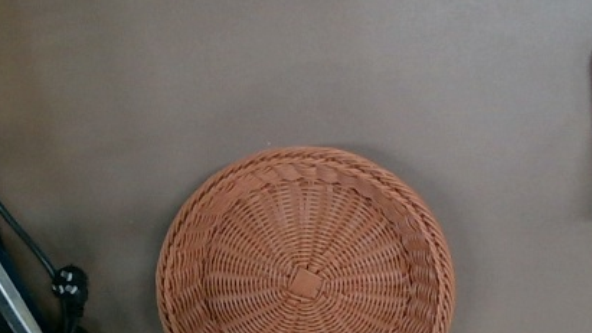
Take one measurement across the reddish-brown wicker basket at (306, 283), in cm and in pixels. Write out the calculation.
Physical span ≈ 29.0 cm
Edges: (157, 287), (454, 287)
Apparent span = 454 - 157 = 297 px
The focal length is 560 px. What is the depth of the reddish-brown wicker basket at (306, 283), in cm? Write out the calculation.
Distance = focal length * physical span / apparent span = 560 * 29.0 / 297 = 54.7 cm
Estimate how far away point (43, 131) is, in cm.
57.6
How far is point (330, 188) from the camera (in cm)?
56.4
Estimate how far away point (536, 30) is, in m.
0.540
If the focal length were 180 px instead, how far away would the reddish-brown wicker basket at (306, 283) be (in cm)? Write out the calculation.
Distance = focal length * physical span / apparent span = 180 * 29.0 / 297 = 17.6 cm
